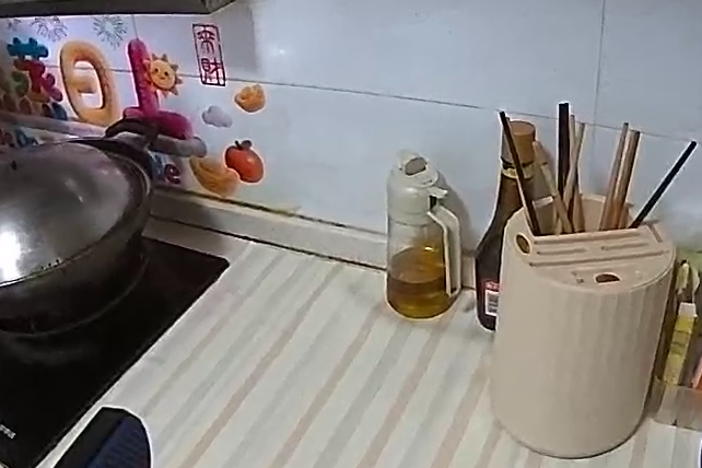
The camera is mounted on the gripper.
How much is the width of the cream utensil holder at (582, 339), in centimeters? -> Roughly 13.6 cm
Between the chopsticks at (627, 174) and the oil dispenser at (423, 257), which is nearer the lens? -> The chopsticks
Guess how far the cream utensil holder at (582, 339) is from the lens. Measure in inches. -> Roughly 19.6 in
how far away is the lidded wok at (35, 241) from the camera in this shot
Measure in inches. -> Roughly 25.2 in
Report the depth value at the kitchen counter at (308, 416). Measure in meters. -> Roughly 0.626 m
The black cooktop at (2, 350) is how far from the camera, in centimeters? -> Roughly 68.2 cm
